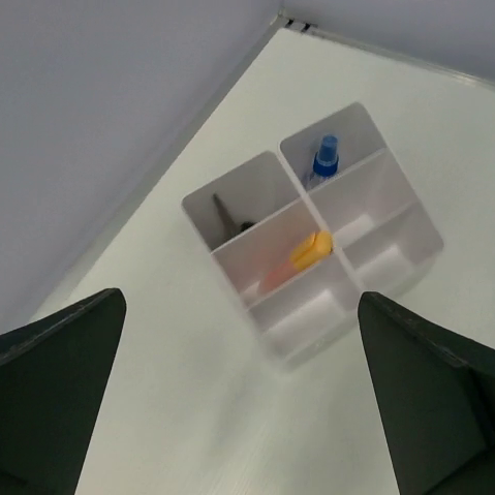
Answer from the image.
* **closer to TCP (the blue-capped bottle/the white four-compartment tray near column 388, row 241):** blue-capped bottle
